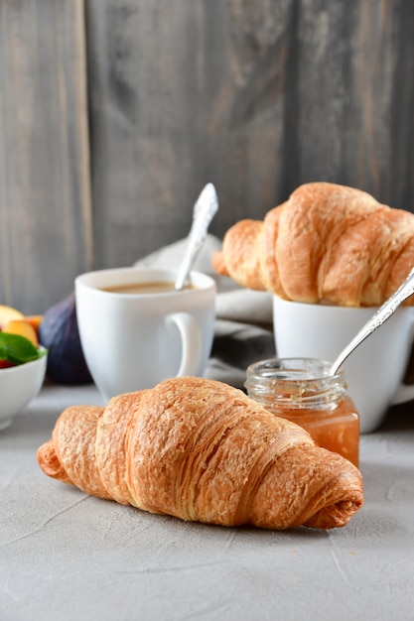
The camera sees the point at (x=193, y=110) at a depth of 39.1 in.
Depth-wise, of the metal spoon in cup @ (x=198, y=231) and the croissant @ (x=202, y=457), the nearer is the croissant.
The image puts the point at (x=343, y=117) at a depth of 38.4 in.
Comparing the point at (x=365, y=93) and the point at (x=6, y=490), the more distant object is the point at (x=365, y=93).
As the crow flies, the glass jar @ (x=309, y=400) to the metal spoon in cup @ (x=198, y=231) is 6.7 in.
